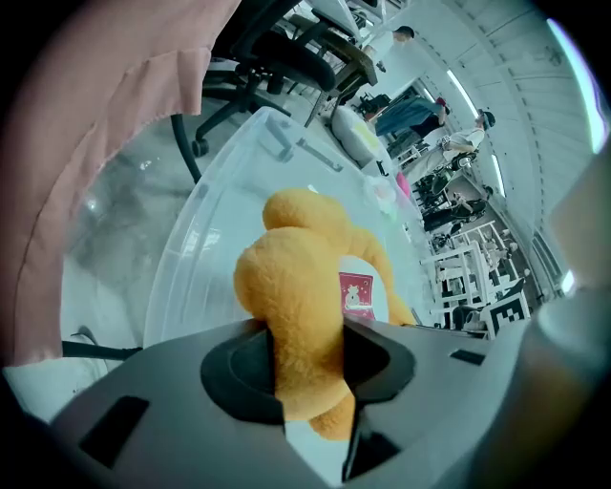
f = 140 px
Depth of pixel (434, 238) minus depth of pixel (385, 201)? Use cm. Answer: Pixel (434, 238) sits deeper in the scene than pixel (385, 201), by 207.7 centimetres.
Depth of pixel (386, 206) minus depth of pixel (245, 130)? Use cm. Answer: Pixel (386, 206) sits deeper in the scene than pixel (245, 130), by 88.4 centimetres.
Depth of pixel (425, 245) minus depth of pixel (194, 180)? Use cm. Answer: Pixel (425, 245) sits deeper in the scene than pixel (194, 180), by 181.5 centimetres.
